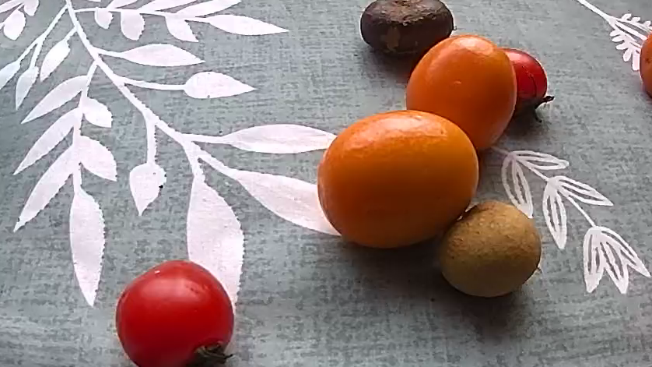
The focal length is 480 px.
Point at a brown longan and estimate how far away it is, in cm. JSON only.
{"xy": [489, 249], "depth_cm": 11.5}
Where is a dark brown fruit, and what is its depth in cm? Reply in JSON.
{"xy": [404, 23], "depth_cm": 17.7}
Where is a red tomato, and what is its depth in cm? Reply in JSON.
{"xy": [175, 319], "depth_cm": 10.1}
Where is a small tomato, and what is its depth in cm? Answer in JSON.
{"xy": [527, 80], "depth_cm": 16.1}
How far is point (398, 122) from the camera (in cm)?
12.0
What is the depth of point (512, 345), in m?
0.12
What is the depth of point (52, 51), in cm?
20.7
